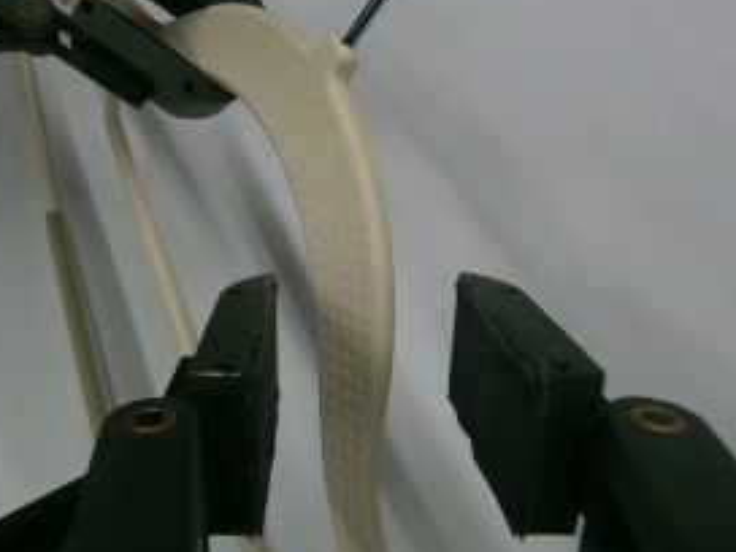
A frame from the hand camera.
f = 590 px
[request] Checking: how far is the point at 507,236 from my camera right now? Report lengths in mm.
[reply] About 183mm.
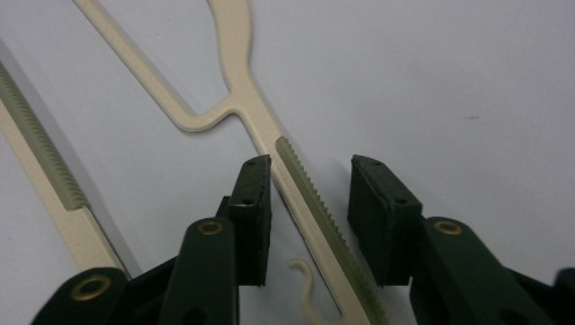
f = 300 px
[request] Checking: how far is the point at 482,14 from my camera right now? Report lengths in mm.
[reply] About 135mm.
